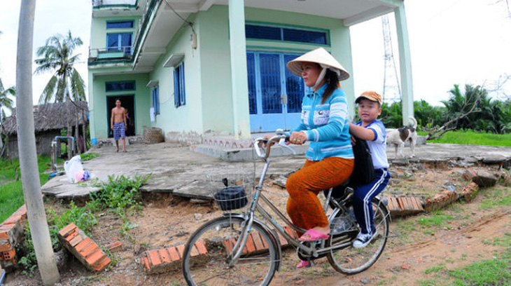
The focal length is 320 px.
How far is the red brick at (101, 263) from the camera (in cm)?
243.8
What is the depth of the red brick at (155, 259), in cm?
237.5
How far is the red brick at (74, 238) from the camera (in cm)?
254.9
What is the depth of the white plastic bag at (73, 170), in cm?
441.8
